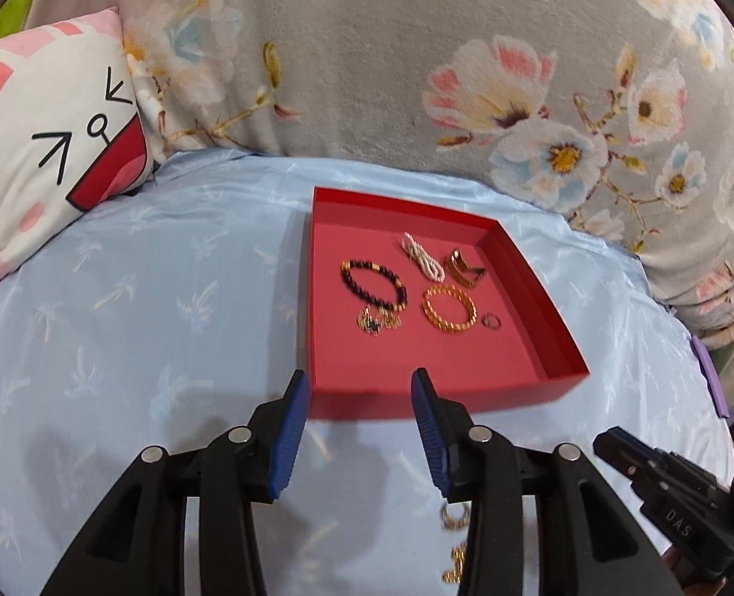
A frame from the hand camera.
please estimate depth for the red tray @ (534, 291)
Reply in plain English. Roughly 30.4 centimeters from the viewpoint.
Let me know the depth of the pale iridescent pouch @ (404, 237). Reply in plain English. I'd need a view that shows the pale iridescent pouch, and this one doesn't.
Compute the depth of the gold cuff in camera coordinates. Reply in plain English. Around 34.9 centimeters.
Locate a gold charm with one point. (376, 321)
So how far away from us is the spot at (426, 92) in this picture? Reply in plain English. I'd estimate 35.5 centimeters.
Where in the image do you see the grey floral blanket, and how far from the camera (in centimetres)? (409, 61), 31.9 centimeters
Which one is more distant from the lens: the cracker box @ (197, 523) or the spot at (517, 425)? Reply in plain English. I can't spot any cracker box.
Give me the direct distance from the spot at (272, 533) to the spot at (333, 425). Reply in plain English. My estimate is 8.5 centimeters.
